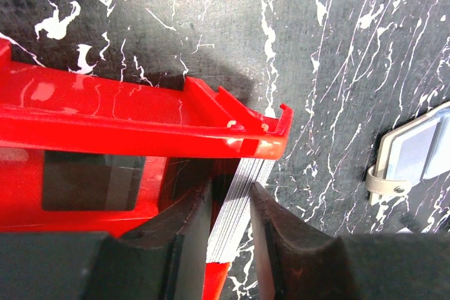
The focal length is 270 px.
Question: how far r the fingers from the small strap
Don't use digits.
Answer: Twenty centimetres.

